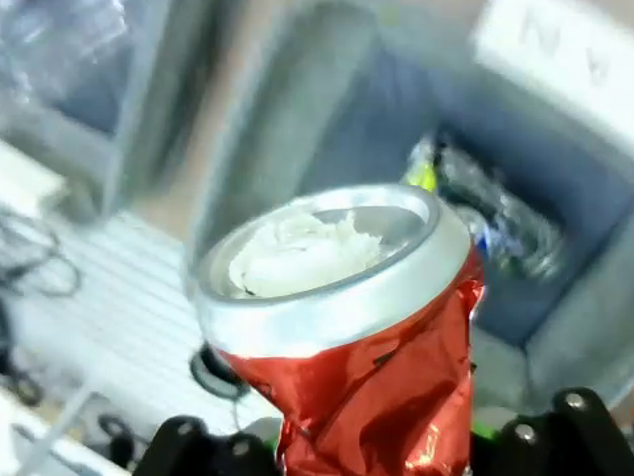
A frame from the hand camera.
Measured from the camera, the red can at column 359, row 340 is 91 mm away.
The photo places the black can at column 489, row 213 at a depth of 305 mm.
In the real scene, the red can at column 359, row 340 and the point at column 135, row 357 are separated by 645 mm, point to point.
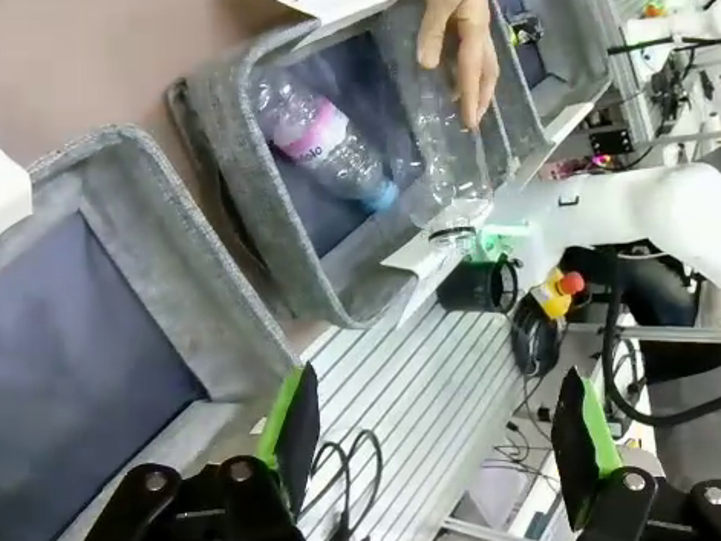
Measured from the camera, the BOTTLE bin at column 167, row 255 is 360 mm away.
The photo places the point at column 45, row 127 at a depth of 330 mm.
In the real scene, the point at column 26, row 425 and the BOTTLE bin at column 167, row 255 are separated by 156 mm, point to point.
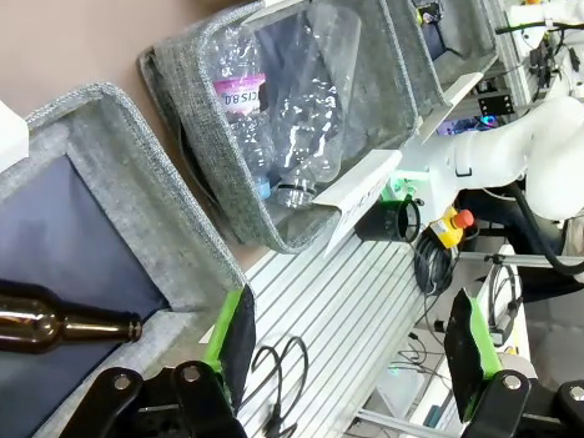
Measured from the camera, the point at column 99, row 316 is 365 mm away.
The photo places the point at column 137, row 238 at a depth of 393 mm.
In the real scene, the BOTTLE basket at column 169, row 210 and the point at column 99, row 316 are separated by 117 mm, point to point.
